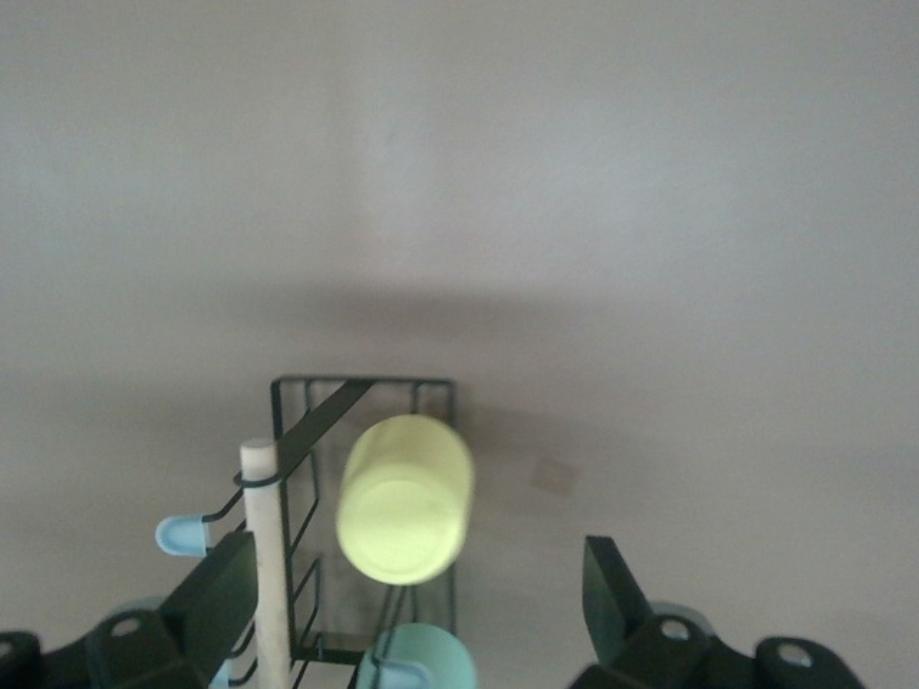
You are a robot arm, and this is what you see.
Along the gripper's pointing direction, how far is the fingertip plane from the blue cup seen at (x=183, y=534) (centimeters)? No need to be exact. 9 centimeters.
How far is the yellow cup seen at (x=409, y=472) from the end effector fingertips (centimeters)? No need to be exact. 10 centimeters.
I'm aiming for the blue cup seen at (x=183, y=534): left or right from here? Left.
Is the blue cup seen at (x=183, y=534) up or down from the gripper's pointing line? Down.
